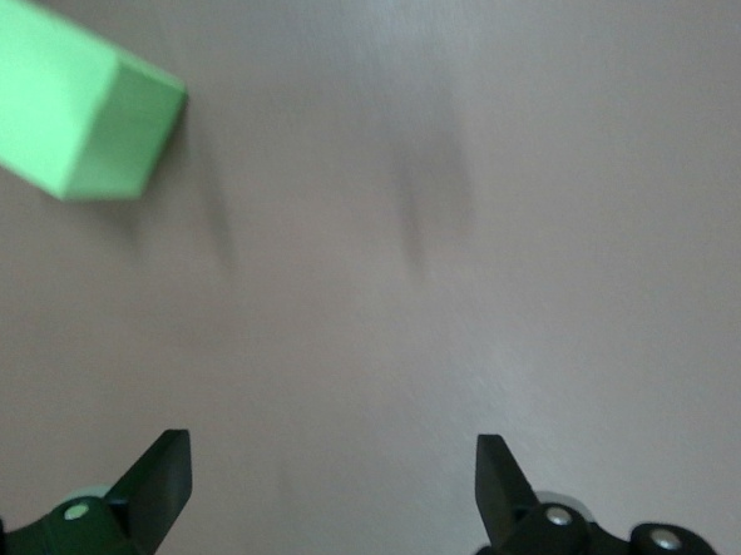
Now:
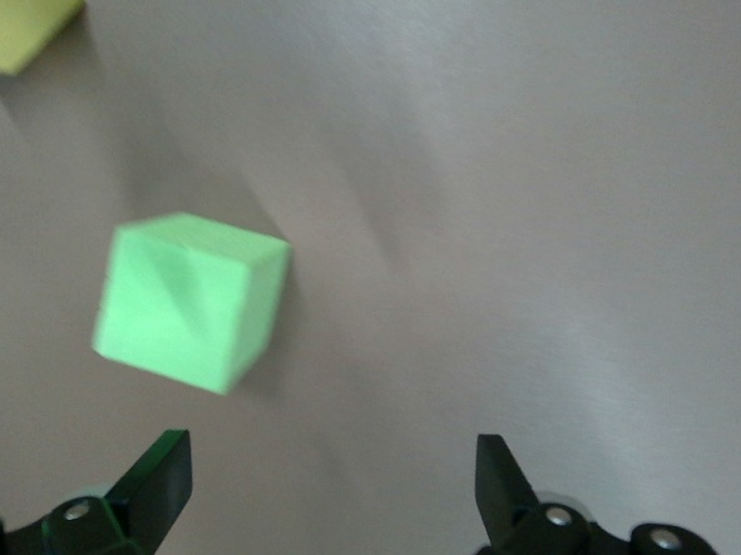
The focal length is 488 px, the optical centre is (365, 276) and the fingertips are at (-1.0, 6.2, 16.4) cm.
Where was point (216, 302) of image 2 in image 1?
[75, 90]
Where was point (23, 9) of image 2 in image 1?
out of view
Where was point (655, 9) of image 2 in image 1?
out of view
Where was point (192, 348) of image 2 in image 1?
[38, 137]
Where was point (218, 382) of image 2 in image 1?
[59, 181]
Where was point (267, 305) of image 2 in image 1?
[144, 138]
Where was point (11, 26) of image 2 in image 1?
out of view
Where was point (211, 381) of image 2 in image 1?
[51, 178]
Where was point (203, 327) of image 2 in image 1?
[55, 116]
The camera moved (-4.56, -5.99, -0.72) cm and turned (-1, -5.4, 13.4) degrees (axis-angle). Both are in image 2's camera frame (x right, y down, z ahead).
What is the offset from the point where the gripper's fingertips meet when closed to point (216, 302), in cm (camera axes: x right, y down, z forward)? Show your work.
In image 1: (75, 90)
Lens distortion: small
Without the rotation = (75, 90) rotated by (1, 5.4, -13.4) degrees = (99, 154)
Shift in y = 154 - 302 = -148 px
Pixels from centre = 154 - 276 = -122 px
Depth = (focal length × move down - pixels from centre × move ahead) / shift = (488 × (-5.99) - (-122) × (-0.72)) / (-148) = (-2923.12 - 87.84) / (-148) = -3010.96 / (-148) = 20.3 cm
Right of the camera = (x - centre x) × depth / focal length = (216 - 365) × 20.3 / 488 = -6.2 cm
Down from the camera = (y - centre y) × depth / focal length = (302 - 276) × 20.3 / 488 = 1.1 cm
From the fingertips = (right, down, depth) - fingertips = (-6.2, 1.1, 20.3) - (-1.0, 6.2, 16.4) = (-5.2, -5.1, 3.9) cm
Would closing now pinch that exact spot? no
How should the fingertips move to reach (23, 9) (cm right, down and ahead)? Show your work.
In image 1: out of view, so can't triangulate
Depth ≈ 22.4 cm
Right of the camera ≈ -15.9 cm
Down from the camera ≈ -12.4 cm
From the fingertips = (right, down, depth) - fingertips = (-15.9, -12.4, 22.4) - (-1.0, 6.2, 16.4) = (-14.9, -18.6, 6.0) cm
Would closing now pinch that exact spot? no
